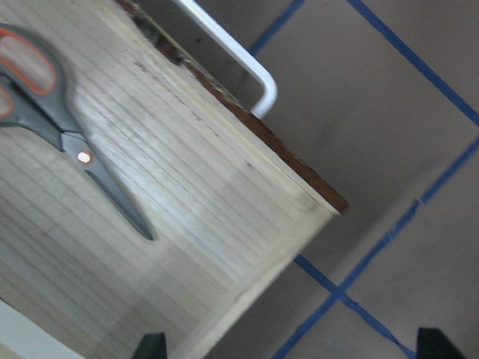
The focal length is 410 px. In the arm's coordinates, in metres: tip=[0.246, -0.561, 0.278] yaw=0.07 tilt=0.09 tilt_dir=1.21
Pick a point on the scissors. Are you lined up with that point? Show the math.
Scissors: pixel (23, 96)
Going straight down, the gripper lands at: (268, 264)
Gap right in the picture ~ -0.180 m
Gap up in the picture ~ 0.129 m
Picture right, in the arm's axes = (cos(yaw), sin(yaw)) = (cos(0.07), sin(0.07)) = (0.998, 0.070)
Picture up, in the arm's axes = (-sin(yaw), cos(yaw)) = (-0.070, 0.998)
Move = gap right * picture right + gap up * picture up = -0.180 * (0.998, 0.070) + 0.129 * (-0.070, 0.998) = (-0.189, 0.116) m
New position = tip + move = (0.246, -0.561) + (-0.189, 0.116) = (0.057, -0.445) m
Distance to move = sqrt((-0.189)**2 + 0.116**2) = 0.222 m
Lined up (within 0.02 m)? 0.222 >= 0.02, so no
